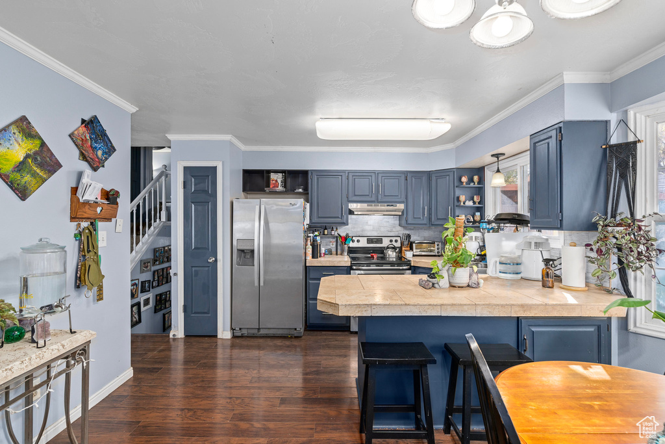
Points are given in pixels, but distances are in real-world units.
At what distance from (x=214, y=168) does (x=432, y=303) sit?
3060 millimetres

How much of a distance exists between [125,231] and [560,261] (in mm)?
3820

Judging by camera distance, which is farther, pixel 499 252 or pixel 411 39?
pixel 499 252

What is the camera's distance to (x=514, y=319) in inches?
82.7

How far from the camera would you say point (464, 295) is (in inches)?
83.4

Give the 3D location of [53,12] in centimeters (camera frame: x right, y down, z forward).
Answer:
(-141, -106, 161)

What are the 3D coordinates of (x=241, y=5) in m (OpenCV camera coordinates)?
(-0.45, -1.07, 1.57)

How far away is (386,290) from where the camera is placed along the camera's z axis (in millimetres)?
2275

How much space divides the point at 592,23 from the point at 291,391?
316cm

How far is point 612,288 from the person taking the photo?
7.32 ft

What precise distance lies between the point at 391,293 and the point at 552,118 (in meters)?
1.85

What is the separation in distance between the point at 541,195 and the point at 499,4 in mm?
1759

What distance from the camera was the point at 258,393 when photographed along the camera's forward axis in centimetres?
259

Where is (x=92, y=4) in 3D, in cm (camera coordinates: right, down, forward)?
(-116, -105, 154)

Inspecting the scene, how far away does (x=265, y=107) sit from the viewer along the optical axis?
2930 millimetres

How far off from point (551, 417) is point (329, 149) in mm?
3837

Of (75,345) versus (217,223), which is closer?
(75,345)

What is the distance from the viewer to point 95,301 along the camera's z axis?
245cm

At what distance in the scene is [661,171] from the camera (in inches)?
83.1

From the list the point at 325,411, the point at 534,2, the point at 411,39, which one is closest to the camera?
the point at 534,2

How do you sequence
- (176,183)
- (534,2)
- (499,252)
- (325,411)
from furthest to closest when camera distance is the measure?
(176,183)
(499,252)
(325,411)
(534,2)

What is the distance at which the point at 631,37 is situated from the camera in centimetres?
186
